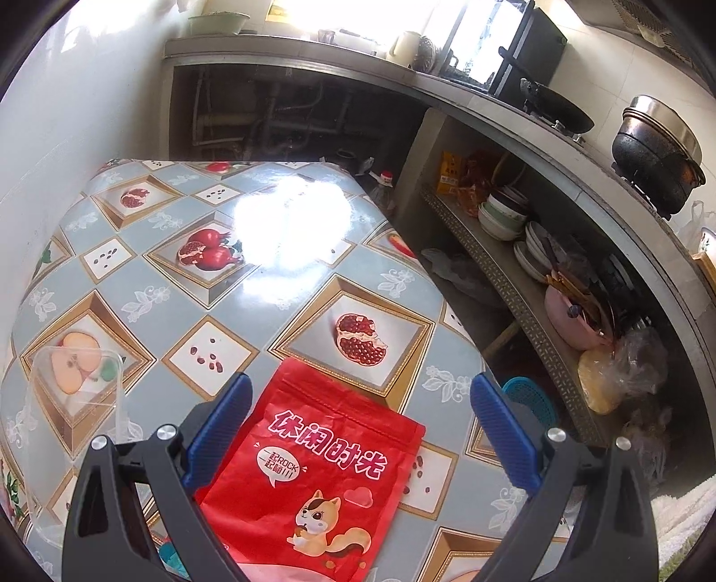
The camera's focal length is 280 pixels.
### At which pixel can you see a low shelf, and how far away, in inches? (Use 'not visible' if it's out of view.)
(506, 278), 27.2 inches

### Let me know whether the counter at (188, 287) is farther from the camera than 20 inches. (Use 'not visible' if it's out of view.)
No

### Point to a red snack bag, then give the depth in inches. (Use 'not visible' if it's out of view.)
(322, 475), 6.9 inches

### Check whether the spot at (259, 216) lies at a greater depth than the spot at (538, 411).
No

